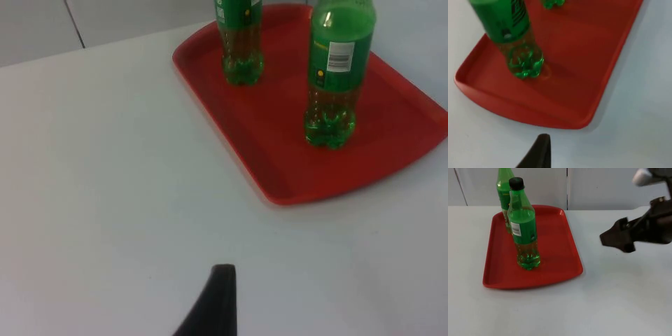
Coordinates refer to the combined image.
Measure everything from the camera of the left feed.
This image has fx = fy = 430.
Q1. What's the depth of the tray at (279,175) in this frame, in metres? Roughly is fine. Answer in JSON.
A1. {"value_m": 0.51}

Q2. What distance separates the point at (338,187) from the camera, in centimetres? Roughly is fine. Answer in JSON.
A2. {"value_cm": 48}

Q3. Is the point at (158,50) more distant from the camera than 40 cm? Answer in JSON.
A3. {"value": true}

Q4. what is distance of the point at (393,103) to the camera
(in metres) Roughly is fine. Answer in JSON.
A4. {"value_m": 0.57}

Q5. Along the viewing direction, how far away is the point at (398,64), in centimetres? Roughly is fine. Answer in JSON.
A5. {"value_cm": 63}

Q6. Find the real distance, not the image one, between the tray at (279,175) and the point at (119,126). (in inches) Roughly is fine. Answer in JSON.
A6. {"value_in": 9}

